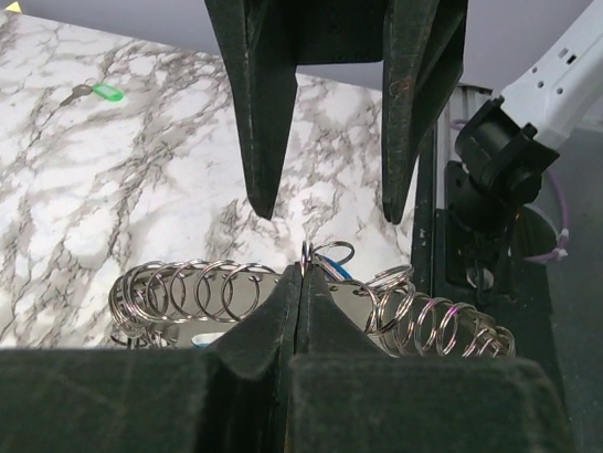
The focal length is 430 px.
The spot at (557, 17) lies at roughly 23.6 inches from the camera.
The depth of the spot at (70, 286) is 16.3 inches.
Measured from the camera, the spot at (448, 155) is 23.5 inches away.
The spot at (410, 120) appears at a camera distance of 5.0 inches.
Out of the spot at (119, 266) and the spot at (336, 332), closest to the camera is the spot at (336, 332).
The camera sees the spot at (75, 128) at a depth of 22.0 inches.
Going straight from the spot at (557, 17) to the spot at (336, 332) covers 27.8 inches.
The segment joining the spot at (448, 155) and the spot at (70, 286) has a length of 19.2 inches.
